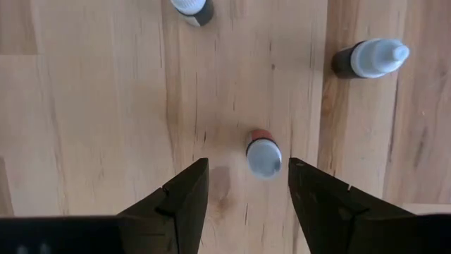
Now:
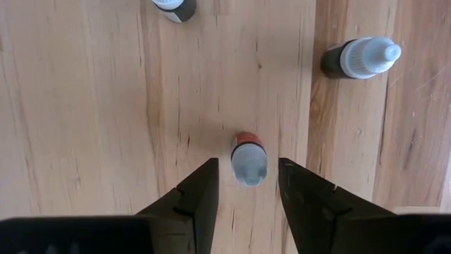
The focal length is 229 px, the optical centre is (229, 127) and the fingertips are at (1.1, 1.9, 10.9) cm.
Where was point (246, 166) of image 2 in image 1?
[261, 160]
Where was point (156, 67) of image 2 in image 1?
[176, 68]
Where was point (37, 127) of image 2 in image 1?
[66, 124]
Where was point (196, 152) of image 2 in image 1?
[212, 147]
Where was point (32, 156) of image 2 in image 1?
[61, 151]
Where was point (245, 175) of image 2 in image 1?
[259, 169]
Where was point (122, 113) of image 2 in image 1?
[144, 111]
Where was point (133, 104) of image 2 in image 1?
[154, 102]
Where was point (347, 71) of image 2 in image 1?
[358, 71]
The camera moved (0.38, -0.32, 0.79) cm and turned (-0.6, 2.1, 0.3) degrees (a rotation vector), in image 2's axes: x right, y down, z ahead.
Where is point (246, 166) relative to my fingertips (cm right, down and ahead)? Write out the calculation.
In image 1: (261, 160)
Lens distortion: small
Without the rotation = (261, 160) rotated by (0.6, -2.1, -0.3) degrees = (253, 157)
Disparity in y = 157 - 166 = -9 px, too small to triangulate
Depth: about 10.3 cm
Right of the camera = (x - centre x) * depth / focal length = (246 - 229) * 10.3 / 229 = 0.8 cm
Down from the camera = (y - centre y) * depth / focal length = (166 - 127) * 10.3 / 229 = 1.8 cm
Offset = (right, down, depth) - fingertips = (0.8, 1.8, 10.3) - (1.1, 1.9, 10.9) = (-0.3, -0.1, -0.6) cm
Between the fingers? yes
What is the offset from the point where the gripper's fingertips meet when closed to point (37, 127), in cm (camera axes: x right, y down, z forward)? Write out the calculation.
In image 1: (66, 124)
Lens distortion: small
Without the rotation = (66, 124) rotated by (0.6, -2.1, -0.3) degrees = (53, 122)
Disparity in x = 53 - 37 = 16 px
Pixels from centre = 53 - 229 = -176 px
Depth = (focal length * move right - pixels from centre * move ahead) / disparity = (229 * 0.38 - (-176) * 0.79) / 16 = (87.02 - (-139.04)) / 16 = 226.06 / 16 = 14.1 cm
Right of the camera: about -12.0 cm
Down from the camera: about 0.0 cm
Offset = (right, down, depth) - fingertips = (-12.0, 0.0, 14.1) - (1.1, 1.9, 10.9) = (-13.1, -1.9, 3.2) cm
Between the fingers? no
